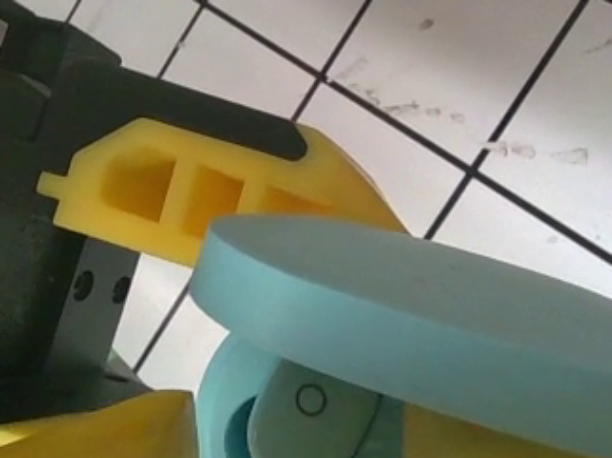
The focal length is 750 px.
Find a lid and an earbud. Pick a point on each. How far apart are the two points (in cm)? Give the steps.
Lid: pixel (455, 331), depth ~ 6.6 cm
Earbud: pixel (310, 417), depth ~ 9.5 cm
Gap across the image ~ 2.1 cm
Depth gap = 9.5 - 6.6 = 2.9 cm
Straight-line distance = sqrt(gap across the image**2 + depth gap**2) = sqrt(2.1**2 + 2.9**2) = 3.6 cm
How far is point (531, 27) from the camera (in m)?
0.36
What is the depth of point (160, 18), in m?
0.48
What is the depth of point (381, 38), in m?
0.40
